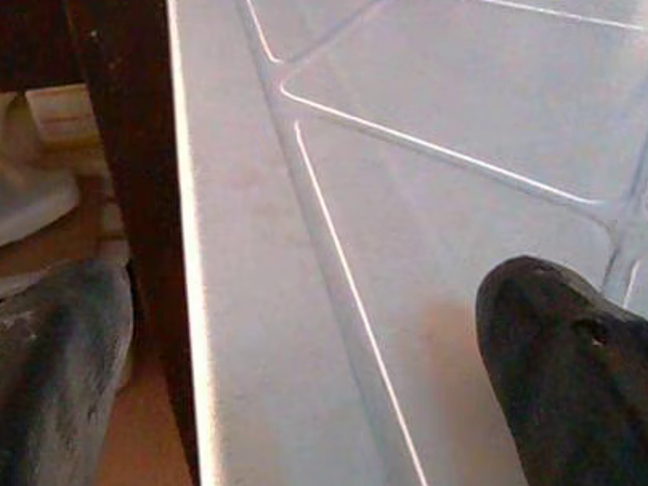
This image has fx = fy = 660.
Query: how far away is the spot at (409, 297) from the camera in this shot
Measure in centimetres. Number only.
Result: 12
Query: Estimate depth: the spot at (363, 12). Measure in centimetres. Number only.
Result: 24
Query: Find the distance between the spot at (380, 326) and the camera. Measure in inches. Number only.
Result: 5
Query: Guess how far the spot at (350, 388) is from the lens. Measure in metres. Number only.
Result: 0.11
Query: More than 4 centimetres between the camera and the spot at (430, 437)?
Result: Yes
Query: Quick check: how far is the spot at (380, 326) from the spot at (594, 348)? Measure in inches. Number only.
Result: 2
